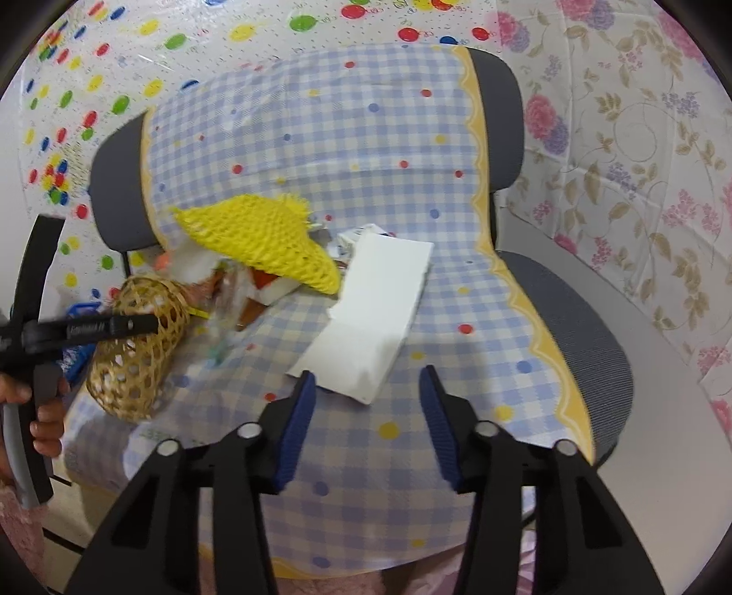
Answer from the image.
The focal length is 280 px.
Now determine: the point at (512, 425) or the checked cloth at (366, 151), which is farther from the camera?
The checked cloth at (366, 151)
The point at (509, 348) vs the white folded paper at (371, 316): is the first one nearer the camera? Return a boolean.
True
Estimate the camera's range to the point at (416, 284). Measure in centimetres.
29.0 cm
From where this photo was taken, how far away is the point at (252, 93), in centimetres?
30.8 cm
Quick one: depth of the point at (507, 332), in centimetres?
25.4 cm
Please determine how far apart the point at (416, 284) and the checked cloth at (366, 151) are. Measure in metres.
0.218 m
